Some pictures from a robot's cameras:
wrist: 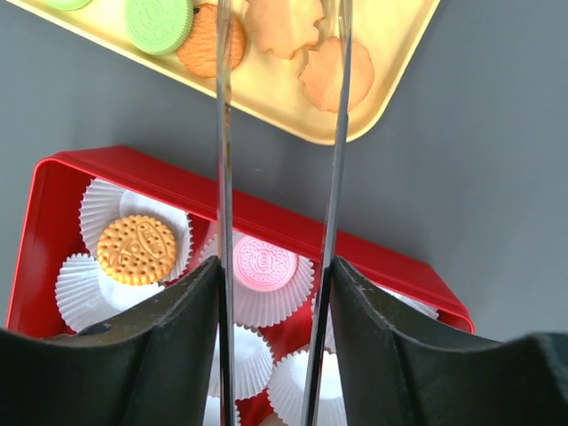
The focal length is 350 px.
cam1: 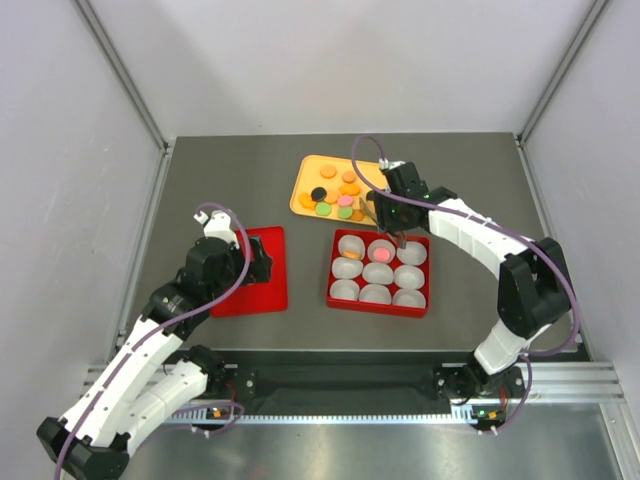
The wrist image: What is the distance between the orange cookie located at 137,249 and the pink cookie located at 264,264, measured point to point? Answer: 8.2 centimeters
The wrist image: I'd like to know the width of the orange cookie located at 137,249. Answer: 4.8 centimeters
